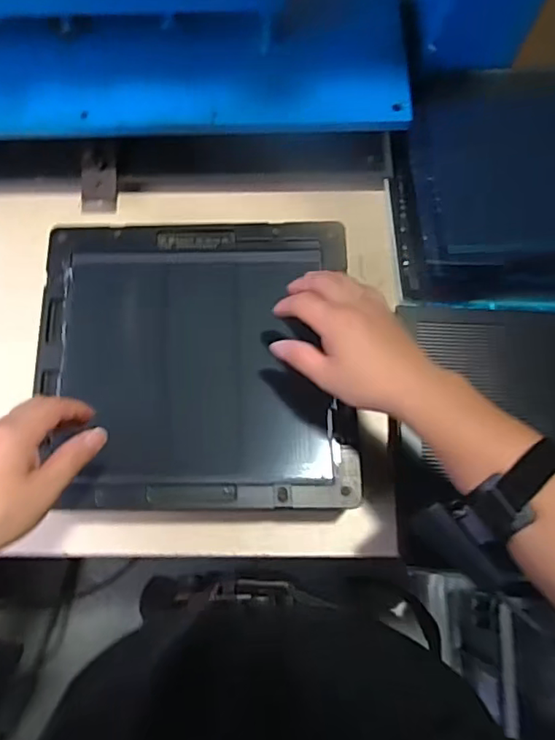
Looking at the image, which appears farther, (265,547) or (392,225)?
(392,225)

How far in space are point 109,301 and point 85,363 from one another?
0.064 m

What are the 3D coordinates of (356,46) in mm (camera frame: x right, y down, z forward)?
(77, -322, 571)

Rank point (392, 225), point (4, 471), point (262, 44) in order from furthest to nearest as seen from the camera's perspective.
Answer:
point (392, 225) > point (262, 44) > point (4, 471)

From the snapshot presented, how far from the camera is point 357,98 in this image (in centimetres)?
56.2

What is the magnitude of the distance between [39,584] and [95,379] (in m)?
0.816

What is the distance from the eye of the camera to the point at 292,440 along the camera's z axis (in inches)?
20.24

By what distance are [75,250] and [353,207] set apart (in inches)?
11.85

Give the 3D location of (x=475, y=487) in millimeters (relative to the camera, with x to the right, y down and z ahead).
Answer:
(127, 75, 393)

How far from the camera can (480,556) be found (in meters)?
0.406

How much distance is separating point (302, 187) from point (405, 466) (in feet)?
1.081

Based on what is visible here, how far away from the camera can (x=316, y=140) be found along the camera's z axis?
25.35 inches

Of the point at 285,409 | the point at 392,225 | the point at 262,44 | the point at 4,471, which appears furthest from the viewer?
the point at 392,225

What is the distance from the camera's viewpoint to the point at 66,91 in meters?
0.566

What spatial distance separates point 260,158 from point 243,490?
1.243 ft

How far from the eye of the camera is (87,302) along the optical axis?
21.23 inches

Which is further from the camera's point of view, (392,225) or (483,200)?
(392,225)

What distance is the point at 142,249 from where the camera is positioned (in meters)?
0.561

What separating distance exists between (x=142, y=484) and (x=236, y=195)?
0.349 meters

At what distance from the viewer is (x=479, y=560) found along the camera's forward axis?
1.332ft

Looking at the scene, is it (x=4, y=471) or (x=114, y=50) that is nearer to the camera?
(x=4, y=471)

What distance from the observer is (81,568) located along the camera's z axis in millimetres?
1195

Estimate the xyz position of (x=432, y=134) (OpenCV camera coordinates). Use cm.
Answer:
(15.8, -24.6, 60.8)
